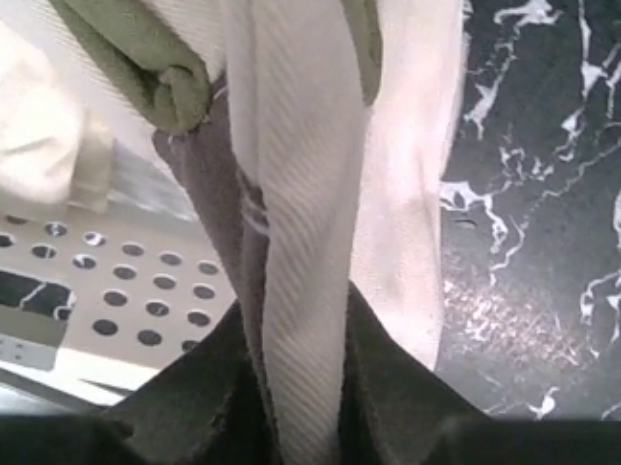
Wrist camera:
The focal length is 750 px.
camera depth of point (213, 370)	9.6 centimeters.
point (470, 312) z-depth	33.3 centimeters.
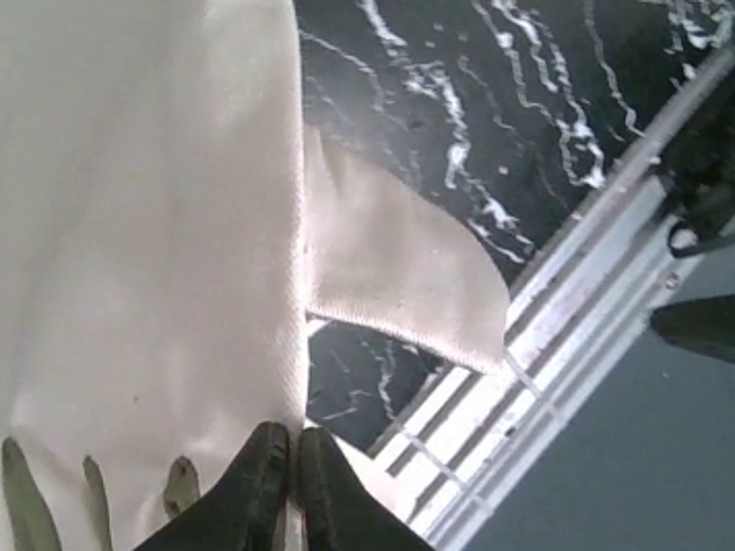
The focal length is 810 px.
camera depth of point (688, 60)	46.4 centimeters.
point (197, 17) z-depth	18.1 centimeters.
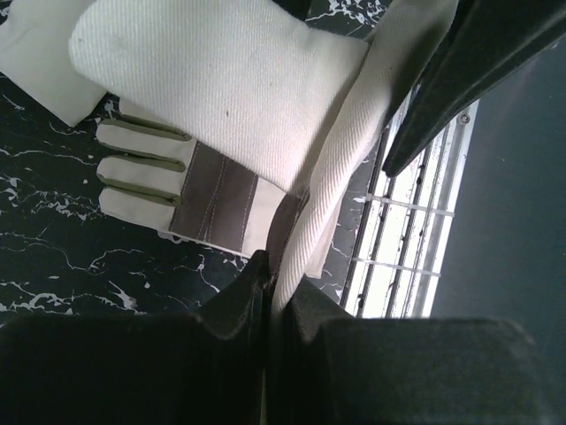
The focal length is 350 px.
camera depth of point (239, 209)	36.0 centimeters.
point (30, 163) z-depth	35.8 centimeters.
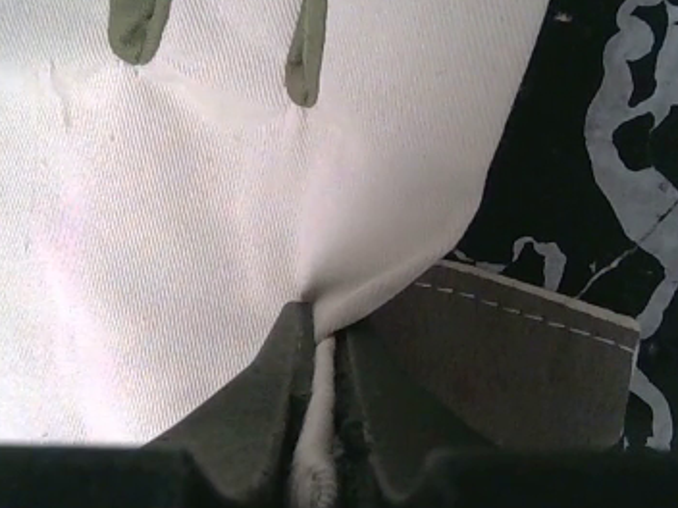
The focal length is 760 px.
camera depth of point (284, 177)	13.9 centimeters.
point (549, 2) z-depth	13.1 centimeters.
